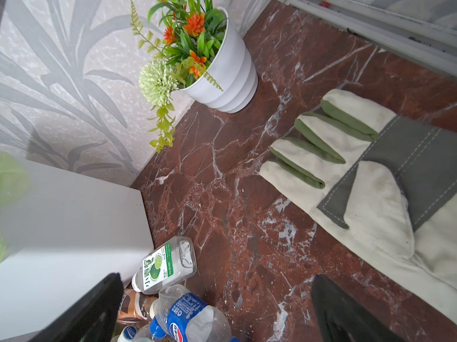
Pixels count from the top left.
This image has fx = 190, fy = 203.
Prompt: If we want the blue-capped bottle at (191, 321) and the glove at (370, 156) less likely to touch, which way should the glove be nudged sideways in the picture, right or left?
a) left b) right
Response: b)

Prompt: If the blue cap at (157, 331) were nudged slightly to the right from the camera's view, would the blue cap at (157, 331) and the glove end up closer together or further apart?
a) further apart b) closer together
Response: b)

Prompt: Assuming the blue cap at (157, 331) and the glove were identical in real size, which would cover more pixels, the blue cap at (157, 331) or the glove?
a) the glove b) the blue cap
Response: a)

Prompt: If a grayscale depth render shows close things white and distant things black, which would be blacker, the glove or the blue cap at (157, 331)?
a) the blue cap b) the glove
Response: a)

